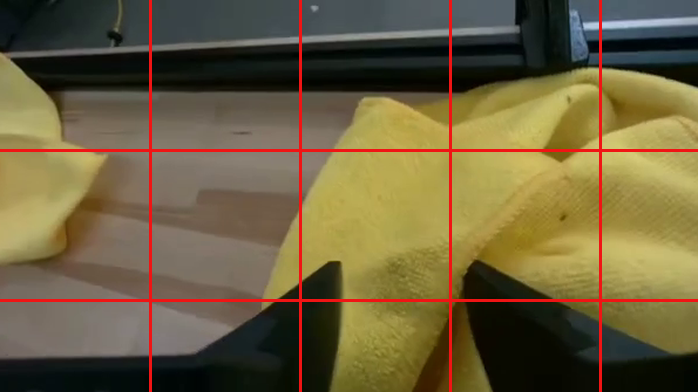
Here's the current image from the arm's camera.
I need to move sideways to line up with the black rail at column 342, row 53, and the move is 3 cm to the left.
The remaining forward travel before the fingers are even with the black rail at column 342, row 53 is 14 cm.
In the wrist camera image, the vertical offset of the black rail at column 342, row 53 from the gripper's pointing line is 6 cm up.
